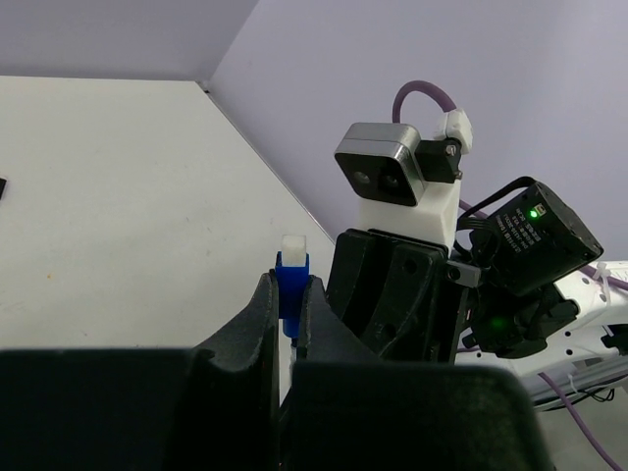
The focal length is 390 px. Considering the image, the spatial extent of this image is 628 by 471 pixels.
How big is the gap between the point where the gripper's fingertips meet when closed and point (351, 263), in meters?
0.07

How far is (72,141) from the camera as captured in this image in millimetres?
534

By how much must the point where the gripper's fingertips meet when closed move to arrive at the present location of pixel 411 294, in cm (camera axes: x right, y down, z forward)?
(5.4, 1.0, 3.5)

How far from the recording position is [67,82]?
591 mm

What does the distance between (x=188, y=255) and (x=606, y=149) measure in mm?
693

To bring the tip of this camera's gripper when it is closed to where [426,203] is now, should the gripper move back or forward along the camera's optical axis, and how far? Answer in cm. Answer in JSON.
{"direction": "forward", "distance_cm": 5.6}

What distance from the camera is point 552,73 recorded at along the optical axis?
0.63 m

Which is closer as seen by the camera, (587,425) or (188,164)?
(188,164)

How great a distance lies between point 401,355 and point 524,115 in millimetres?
631

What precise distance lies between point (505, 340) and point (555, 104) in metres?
0.54

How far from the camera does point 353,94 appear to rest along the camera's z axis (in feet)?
2.54

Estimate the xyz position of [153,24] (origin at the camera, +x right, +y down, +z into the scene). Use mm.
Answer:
(-270, -364, 646)

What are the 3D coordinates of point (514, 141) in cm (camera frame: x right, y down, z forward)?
(36.1, -17.2, 68.1)

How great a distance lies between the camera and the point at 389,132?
196 mm

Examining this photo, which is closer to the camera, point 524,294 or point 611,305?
point 524,294

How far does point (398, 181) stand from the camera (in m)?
0.20

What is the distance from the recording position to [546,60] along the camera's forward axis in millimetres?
625

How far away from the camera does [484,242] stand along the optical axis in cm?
24.9

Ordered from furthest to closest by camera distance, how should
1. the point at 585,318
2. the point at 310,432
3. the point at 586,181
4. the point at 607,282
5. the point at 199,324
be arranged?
the point at 586,181 > the point at 199,324 > the point at 607,282 > the point at 585,318 > the point at 310,432

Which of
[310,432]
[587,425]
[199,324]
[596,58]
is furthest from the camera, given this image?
[587,425]

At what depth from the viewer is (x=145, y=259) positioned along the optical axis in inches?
19.88

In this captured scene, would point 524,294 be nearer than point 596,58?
Yes

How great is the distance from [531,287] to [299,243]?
0.578 feet

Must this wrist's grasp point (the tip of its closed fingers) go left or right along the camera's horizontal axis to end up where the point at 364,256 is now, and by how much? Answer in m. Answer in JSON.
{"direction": "right", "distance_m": 0.034}

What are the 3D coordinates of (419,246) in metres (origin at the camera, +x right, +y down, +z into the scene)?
(0.055, 0.004, 0.198)

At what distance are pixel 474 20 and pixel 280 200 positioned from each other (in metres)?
0.48

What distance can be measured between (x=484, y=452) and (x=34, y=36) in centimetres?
69.4
